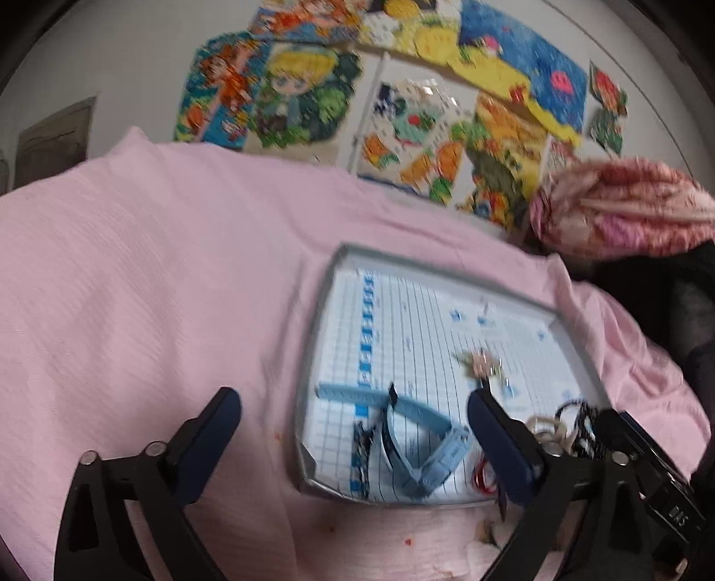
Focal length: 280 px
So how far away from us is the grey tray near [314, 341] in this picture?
Roughly 0.200 metres.
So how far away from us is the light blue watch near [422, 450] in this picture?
Roughly 0.166 metres.
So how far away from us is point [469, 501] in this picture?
Roughly 0.143 metres.
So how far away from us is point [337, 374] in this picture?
Roughly 0.205 metres.
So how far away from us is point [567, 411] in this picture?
Roughly 0.227 metres.
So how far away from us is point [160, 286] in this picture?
Roughly 0.155 metres.
